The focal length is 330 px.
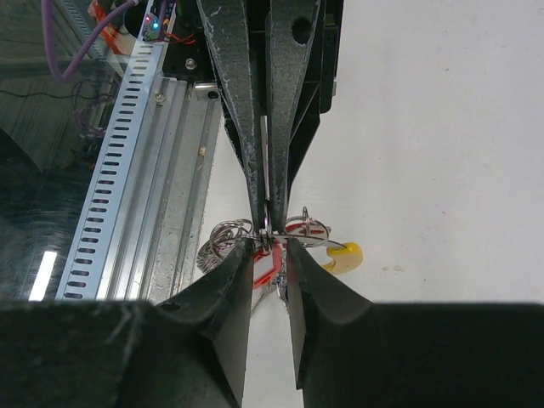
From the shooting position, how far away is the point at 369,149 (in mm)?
375

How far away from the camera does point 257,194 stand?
0.138 metres

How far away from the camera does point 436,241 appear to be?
341mm

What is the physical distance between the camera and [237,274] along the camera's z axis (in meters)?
0.100

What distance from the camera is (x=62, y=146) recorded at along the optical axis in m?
0.368

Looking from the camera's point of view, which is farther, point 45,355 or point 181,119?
point 181,119

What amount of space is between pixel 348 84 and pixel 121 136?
274 mm

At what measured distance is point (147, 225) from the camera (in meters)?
0.342

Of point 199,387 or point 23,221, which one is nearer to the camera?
point 199,387

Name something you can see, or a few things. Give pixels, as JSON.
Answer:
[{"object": "red-tagged key", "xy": [265, 266]}, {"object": "keyring", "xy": [327, 242]}]

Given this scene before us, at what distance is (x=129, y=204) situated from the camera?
1.141ft

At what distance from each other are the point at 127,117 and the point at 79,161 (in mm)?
72

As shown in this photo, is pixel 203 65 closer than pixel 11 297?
No

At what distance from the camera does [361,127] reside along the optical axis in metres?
0.383

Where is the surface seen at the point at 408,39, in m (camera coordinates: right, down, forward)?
(0.177, -0.219, 0.430)

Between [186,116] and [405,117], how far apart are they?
258 millimetres

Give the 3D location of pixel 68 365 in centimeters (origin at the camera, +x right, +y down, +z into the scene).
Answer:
(-1.9, 1.5, 3.1)

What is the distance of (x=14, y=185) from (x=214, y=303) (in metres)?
0.383
